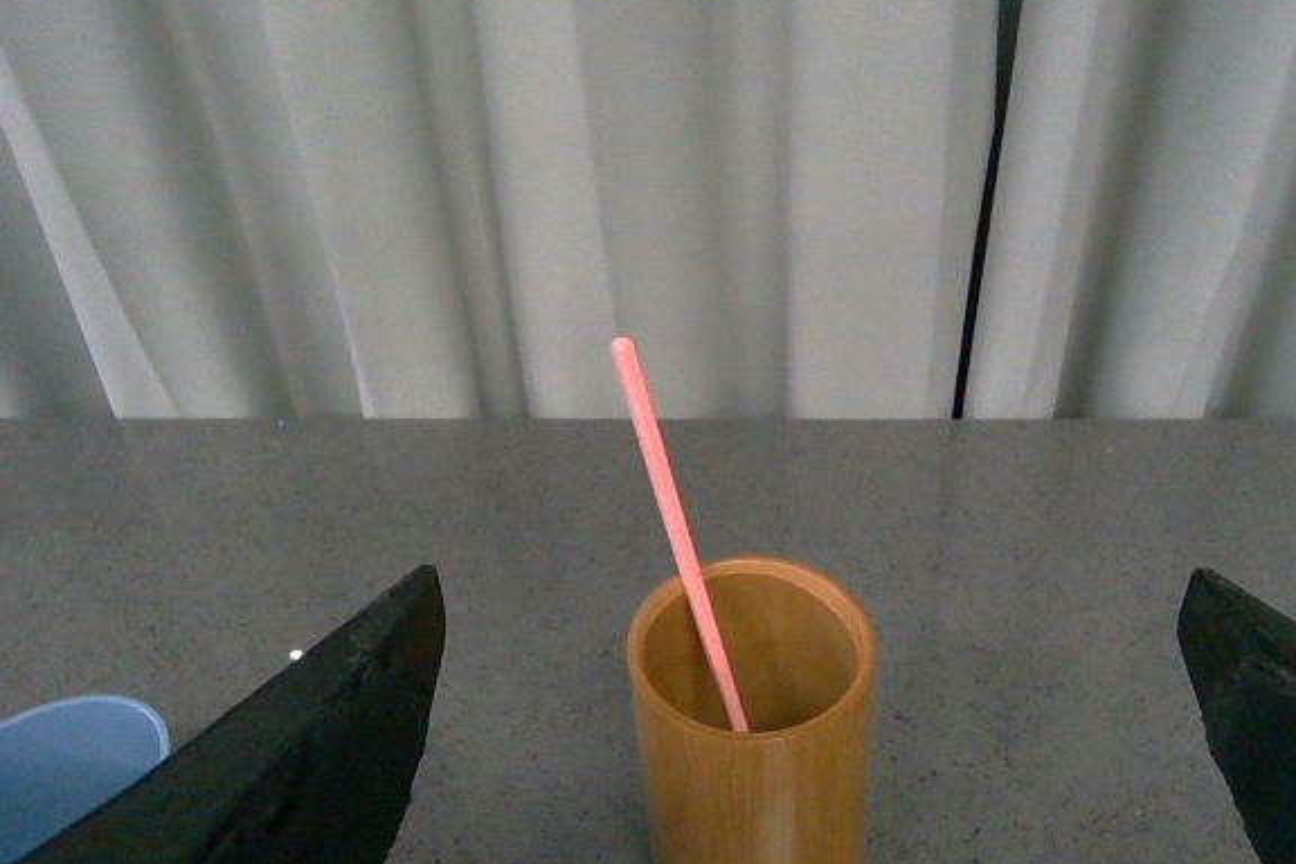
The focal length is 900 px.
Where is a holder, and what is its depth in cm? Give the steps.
Position in the image: (750, 761)
Opposite edges: (637, 738), (869, 738)
Size in the image = 869 - 637 = 232 px
True size ≈ 7.5 cm
Depth = focal length * true size / size in the image = 900 * 7.5 / 232 = 29.1 cm
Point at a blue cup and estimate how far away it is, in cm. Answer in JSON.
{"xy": [66, 770], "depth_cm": 30.9}
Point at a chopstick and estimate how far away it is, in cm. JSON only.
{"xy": [676, 534], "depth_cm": 31.4}
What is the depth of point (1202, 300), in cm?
60.6
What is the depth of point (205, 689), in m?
0.454
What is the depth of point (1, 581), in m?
0.531
